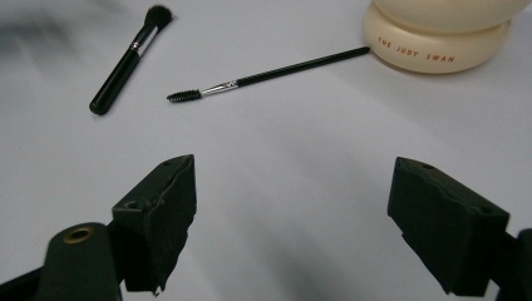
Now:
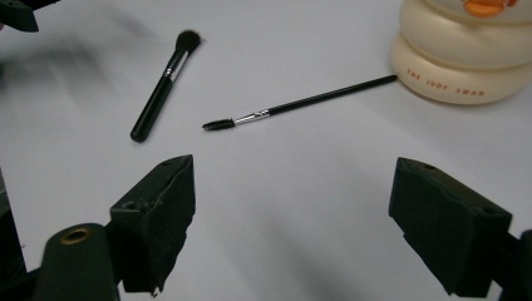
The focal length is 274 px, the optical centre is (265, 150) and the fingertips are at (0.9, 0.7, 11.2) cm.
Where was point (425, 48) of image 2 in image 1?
[397, 13]
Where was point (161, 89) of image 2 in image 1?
[126, 62]
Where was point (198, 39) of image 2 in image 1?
[169, 15]
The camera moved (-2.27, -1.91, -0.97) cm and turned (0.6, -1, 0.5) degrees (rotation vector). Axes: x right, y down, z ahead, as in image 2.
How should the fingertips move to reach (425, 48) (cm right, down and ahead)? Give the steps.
Same point in image 1: (397, 13)
Lens distortion: small
Without the rotation = (397, 13) rotated by (-0.6, 1, -0.5) degrees = (401, 14)
Parallax in y = 14 - 48 = -34 px
Pixels from centre = 14 - 150 = -136 px
Depth = (focal length * move down - pixels from centre * move ahead) / parallax = (274 * (-1.91) - (-136) * (-0.97)) / (-34) = (-523.34 - 131.92) / (-34) = -655.26 / (-34) = 19.3 cm
Right of the camera ~ 11.4 cm
Down from the camera ~ -7.3 cm
From the fingertips = (right, down, depth) - fingertips = (11.4, -7.3, 19.3) - (0.9, 0.7, 11.2) = (10.5, -8.0, 8.1) cm
Would the fingertips close on that exact spot? no
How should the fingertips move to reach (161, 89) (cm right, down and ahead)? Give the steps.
Same point in image 1: (126, 62)
Lens distortion: small
Without the rotation = (126, 62) rotated by (-0.6, 1, -0.5) degrees = (132, 67)
Parallax in x = 132 - 161 = -29 px
Pixels from centre = 132 - 265 = -133 px
Depth = (focal length * move right - pixels from centre * move ahead) / parallax = (274 * (-2.27) - (-133) * (-0.97)) / (-29) = (-621.98 - 129.01) / (-29) = -750.99 / (-29) = 25.9 cm
Right of the camera = (x - centre x) * depth / focal length = (161 - 265) * 25.9 / 274 = -9.8 cm
Down from the camera = (y - centre y) * depth / focal length = (89 - 150) * 25.9 / 274 = -5.8 cm
From the fingertips = (right, down, depth) - fingertips = (-9.8, -5.8, 25.9) - (0.9, 0.7, 11.2) = (-10.7, -6.5, 14.7) cm
Would the fingertips close on that exact spot? no
